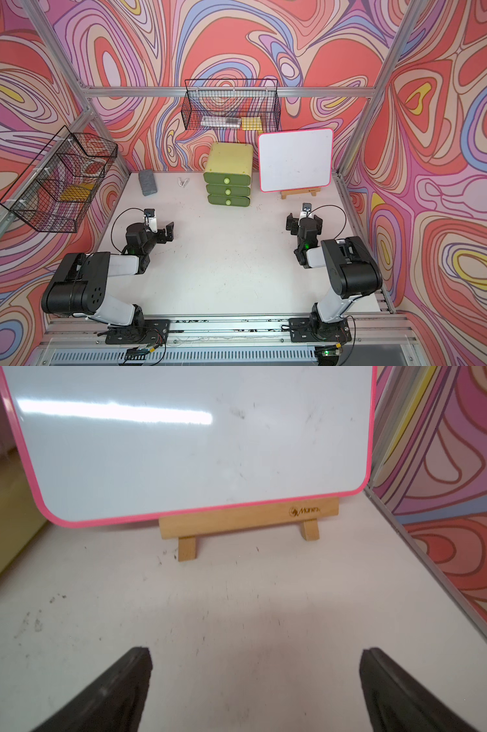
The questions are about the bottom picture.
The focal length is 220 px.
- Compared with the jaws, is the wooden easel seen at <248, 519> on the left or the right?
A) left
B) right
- A
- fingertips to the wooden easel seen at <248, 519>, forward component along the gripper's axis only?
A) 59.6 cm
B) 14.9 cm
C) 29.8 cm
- B
